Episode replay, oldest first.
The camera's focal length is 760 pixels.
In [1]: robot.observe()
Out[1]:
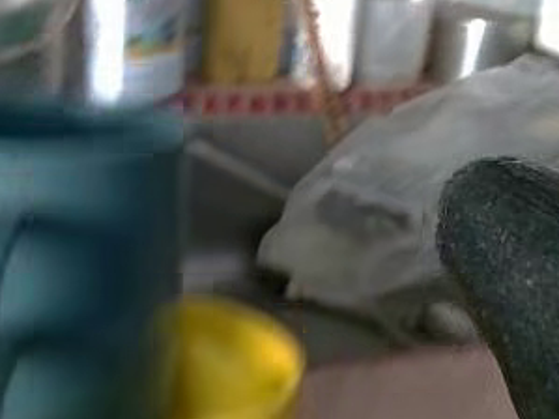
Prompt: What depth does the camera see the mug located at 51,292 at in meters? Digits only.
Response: 0.155

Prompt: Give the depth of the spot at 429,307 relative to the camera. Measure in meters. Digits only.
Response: 0.594

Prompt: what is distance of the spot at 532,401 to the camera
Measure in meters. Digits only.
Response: 0.090

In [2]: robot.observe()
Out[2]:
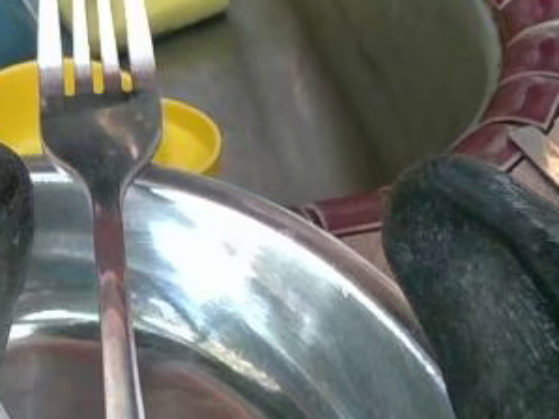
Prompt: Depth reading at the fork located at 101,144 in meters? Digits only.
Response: 0.143

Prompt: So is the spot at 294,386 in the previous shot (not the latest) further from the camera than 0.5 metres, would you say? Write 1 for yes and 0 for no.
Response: 0

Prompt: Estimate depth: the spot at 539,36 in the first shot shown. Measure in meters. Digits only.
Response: 0.672

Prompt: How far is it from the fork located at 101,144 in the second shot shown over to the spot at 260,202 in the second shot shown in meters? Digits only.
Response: 0.033

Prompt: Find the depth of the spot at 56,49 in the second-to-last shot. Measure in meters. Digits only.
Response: 0.517

